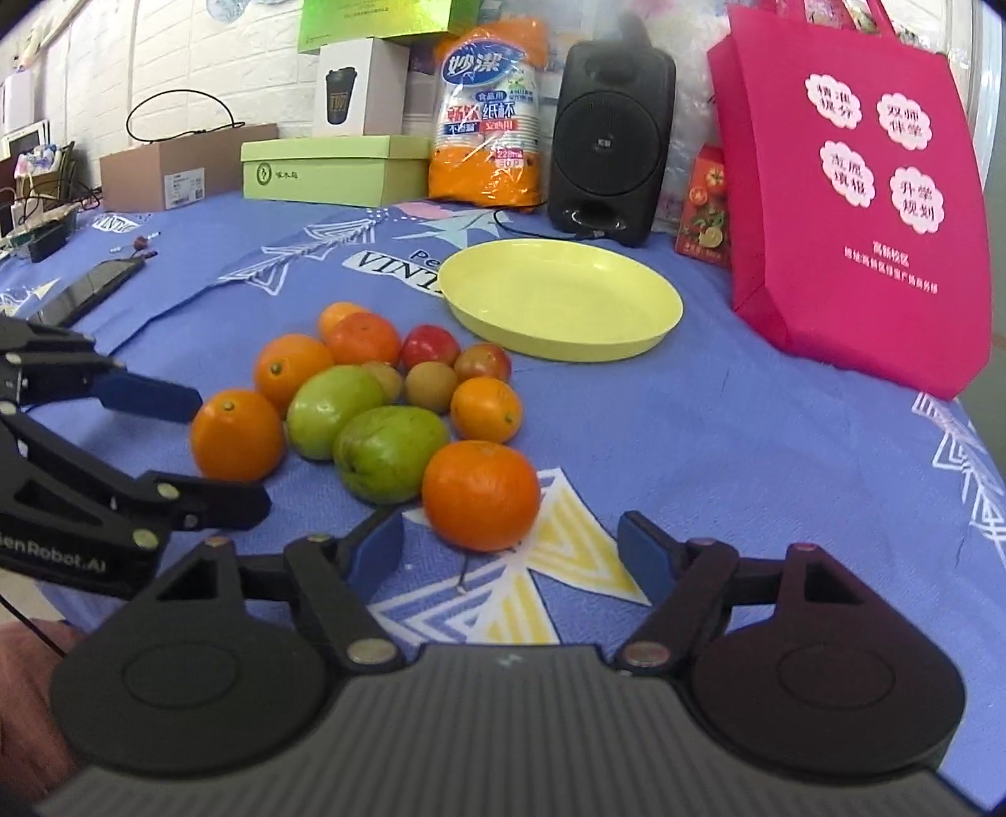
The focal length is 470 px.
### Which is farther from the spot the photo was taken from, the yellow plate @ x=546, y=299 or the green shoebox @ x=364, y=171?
The green shoebox is further.

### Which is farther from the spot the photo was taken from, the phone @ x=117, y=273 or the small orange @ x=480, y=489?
The phone is further.

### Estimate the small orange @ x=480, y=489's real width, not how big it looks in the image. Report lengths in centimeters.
roughly 3.9 centimeters

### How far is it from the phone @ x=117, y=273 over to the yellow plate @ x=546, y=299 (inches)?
About 16.9 inches.

